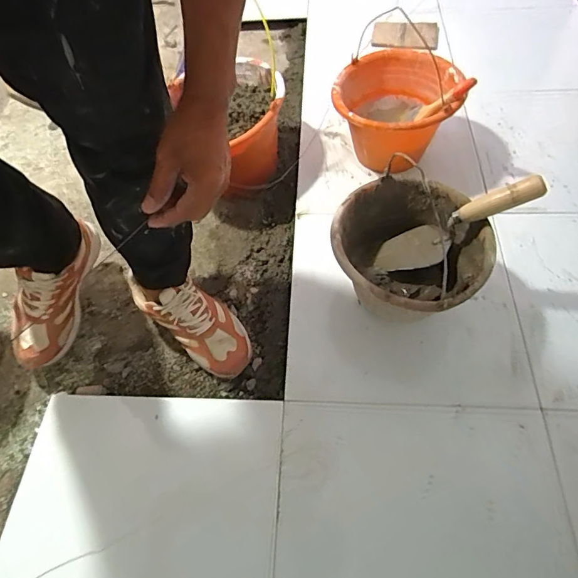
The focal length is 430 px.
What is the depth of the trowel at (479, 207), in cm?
69.5
